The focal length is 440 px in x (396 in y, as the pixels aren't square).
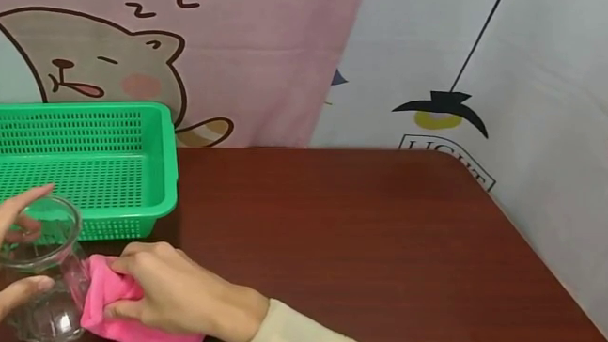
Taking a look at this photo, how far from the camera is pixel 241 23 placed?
2.023ft

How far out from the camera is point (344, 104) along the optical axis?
2.626 feet

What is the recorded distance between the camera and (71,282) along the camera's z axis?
1.429ft

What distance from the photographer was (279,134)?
0.817 m

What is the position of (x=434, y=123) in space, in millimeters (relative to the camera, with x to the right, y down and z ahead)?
(226, -98, 874)

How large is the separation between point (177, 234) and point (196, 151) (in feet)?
0.691

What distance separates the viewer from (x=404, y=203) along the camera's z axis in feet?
2.573

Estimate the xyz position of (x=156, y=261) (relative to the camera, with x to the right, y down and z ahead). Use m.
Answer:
(-0.148, 0.103, 0.446)

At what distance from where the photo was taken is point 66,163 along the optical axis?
684 millimetres

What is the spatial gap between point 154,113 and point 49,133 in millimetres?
182

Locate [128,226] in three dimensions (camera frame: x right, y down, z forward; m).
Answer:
(-0.220, 0.082, 0.546)

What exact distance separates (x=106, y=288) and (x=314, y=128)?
0.480m

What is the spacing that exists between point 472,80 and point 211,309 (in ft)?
2.016

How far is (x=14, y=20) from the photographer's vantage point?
0.543m

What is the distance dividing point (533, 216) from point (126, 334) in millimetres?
607

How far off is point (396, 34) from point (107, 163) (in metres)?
0.519

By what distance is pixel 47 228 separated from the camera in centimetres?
44.8

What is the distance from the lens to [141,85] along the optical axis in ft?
2.214
